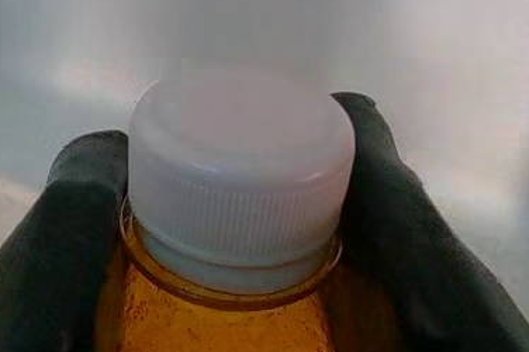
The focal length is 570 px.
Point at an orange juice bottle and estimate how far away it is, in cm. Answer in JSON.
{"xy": [242, 154], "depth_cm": 6.4}
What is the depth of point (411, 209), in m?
0.07
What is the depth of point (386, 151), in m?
0.08
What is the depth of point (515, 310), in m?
0.06
